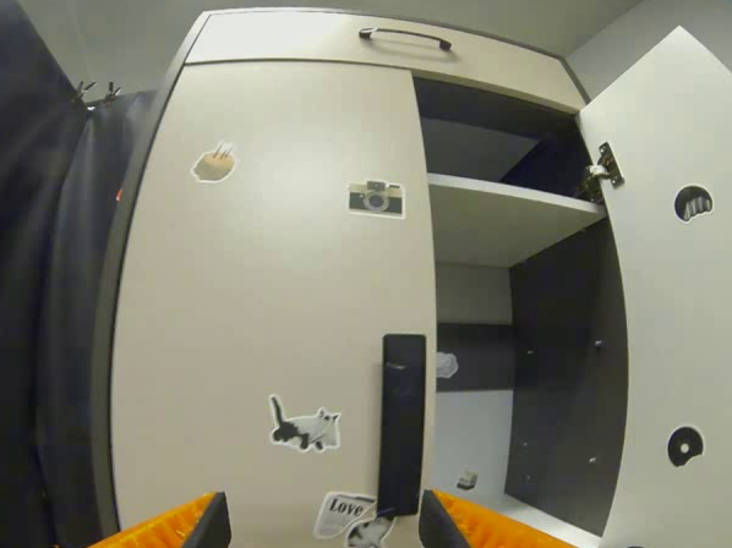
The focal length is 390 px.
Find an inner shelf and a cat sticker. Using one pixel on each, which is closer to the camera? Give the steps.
Inner shelf: at (506, 214), depth ~ 39.4 cm
Cat sticker: at (305, 425), depth ~ 27.0 cm
Depths: 27.0 < 39.4
Answer: cat sticker
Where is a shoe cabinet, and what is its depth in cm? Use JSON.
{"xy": [273, 37], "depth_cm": 33.3}
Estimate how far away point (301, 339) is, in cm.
27.8
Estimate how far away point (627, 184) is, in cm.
29.2
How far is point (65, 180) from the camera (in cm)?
73.6
